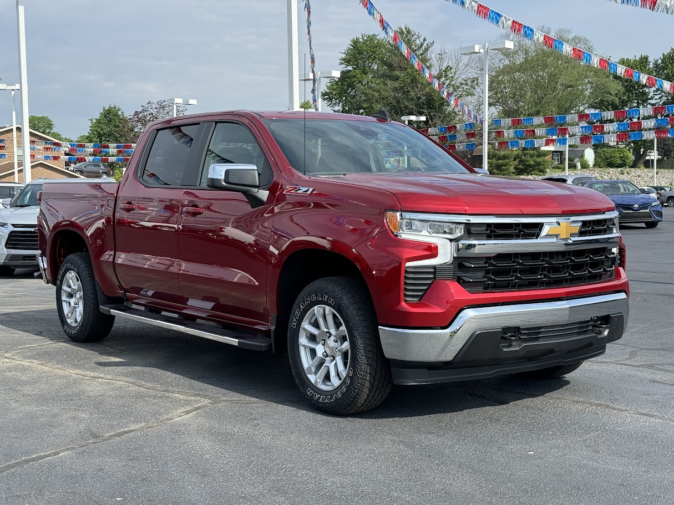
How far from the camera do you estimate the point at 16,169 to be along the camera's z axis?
191 feet

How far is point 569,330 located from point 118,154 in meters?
47.4

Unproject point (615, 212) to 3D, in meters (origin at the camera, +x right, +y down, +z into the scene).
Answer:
(1.77, -0.26, 5.37)

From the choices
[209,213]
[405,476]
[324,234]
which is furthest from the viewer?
[209,213]

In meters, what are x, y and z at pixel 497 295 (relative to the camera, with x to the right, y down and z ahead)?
(0.88, 0.24, 4.67)

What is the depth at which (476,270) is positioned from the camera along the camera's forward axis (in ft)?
15.3

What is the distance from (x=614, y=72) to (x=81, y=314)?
2013 cm

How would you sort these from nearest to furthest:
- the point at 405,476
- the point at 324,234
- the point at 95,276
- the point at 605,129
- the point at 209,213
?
1. the point at 405,476
2. the point at 324,234
3. the point at 209,213
4. the point at 95,276
5. the point at 605,129

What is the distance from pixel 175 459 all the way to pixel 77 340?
12.2ft

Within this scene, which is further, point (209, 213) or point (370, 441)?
point (209, 213)

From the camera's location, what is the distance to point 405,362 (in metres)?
4.70

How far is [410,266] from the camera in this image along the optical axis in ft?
15.1

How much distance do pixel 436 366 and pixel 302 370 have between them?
954mm

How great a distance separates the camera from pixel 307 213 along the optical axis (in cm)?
523

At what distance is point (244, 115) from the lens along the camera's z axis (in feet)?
20.3

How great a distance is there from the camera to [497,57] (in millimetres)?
73062

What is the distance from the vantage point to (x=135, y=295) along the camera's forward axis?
6973 millimetres

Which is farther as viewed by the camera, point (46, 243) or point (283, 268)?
point (46, 243)

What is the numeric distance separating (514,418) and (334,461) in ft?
4.35

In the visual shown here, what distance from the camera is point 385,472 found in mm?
4094

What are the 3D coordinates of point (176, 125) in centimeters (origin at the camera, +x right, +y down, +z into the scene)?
(-131, -104, 690)

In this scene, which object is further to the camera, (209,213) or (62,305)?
(62,305)

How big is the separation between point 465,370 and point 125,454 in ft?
6.24
